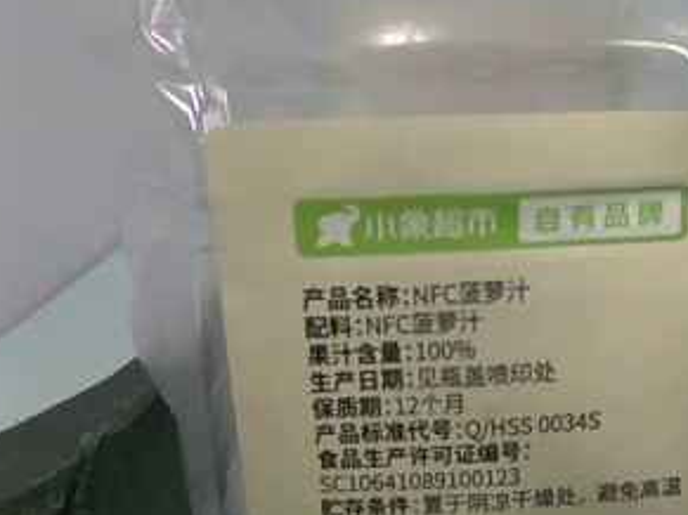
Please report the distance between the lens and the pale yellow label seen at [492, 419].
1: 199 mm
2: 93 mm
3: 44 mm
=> 2
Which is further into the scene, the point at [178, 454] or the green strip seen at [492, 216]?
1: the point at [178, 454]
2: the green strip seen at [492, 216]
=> 1
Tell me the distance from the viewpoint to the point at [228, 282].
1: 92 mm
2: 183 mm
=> 1
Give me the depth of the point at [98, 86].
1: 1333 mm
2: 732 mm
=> 2
